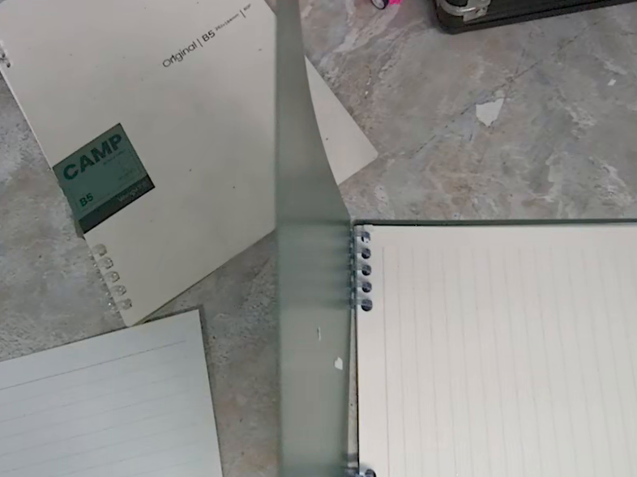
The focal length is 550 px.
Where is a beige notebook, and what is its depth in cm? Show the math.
Position in the image: (129, 50)
Opposite edges: (53, 170), (272, 37)
Span in the image = sqrt((272 - 53)^2 + (170 - 37)^2) = 256 px
True span: about 17.5 cm
Depth = focal length * true span / span in the image = 550 * 17.5 / 256 = 37.6 cm
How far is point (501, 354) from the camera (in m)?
0.31
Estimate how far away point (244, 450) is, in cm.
30.5
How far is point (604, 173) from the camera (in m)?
0.33
